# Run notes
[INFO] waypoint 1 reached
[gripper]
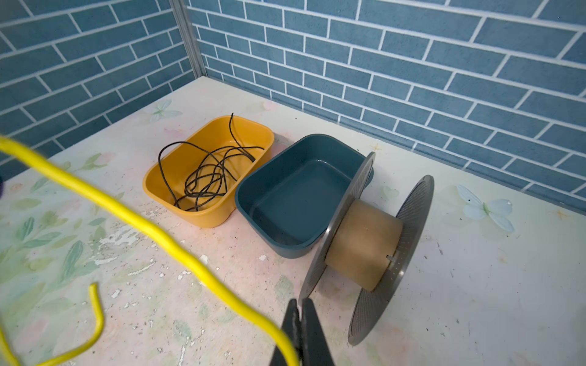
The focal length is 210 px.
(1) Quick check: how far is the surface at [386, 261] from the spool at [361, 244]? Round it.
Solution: Approx. 3 cm.
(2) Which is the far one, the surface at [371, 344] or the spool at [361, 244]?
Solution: The surface at [371, 344].
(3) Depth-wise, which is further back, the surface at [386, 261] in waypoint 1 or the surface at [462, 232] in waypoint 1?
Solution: The surface at [462, 232] in waypoint 1.
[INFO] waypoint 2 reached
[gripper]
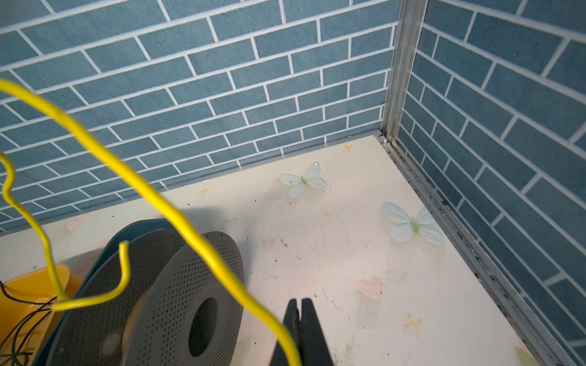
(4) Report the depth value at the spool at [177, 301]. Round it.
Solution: Approx. 19 cm.
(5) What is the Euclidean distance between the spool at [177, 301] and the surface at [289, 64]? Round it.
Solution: Approx. 42 cm.
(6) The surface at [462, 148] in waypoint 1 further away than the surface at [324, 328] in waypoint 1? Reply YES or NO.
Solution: YES.
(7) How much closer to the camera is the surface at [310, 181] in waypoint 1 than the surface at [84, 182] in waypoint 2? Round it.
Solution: 7 cm.
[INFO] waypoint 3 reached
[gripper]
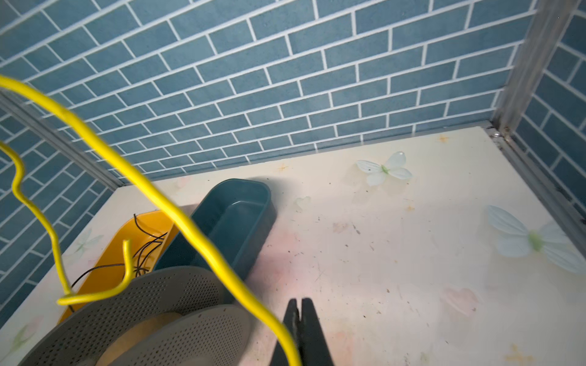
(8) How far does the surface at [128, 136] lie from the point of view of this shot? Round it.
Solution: Approx. 63 cm.
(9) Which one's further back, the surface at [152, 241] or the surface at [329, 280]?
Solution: The surface at [152, 241].
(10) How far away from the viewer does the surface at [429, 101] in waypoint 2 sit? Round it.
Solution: Approx. 42 cm.
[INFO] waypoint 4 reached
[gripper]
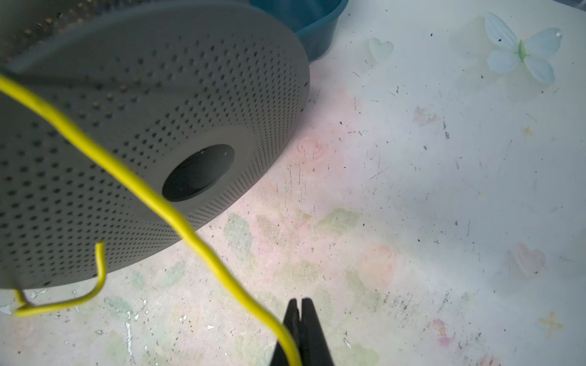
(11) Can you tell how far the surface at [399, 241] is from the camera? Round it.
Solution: Approx. 24 cm.
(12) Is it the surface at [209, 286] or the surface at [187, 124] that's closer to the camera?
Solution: The surface at [187, 124].
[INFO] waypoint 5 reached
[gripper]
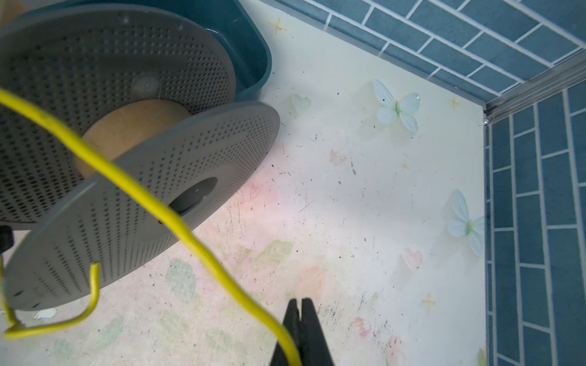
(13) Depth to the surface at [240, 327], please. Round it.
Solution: Approx. 25 cm.
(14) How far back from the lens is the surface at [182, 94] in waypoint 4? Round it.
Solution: Approx. 10 cm.
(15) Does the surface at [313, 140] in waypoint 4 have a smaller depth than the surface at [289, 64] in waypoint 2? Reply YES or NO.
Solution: YES.
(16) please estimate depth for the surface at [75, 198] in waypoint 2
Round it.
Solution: Approx. 55 cm.
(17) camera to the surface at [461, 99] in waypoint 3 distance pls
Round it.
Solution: Approx. 45 cm.
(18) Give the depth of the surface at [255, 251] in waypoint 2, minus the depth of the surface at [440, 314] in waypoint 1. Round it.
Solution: 9 cm.
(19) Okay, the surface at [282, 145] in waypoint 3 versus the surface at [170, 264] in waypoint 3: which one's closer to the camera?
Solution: The surface at [170, 264] in waypoint 3.
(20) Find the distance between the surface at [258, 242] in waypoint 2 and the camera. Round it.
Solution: Approx. 41 cm.
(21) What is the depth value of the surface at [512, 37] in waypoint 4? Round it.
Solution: Approx. 28 cm.
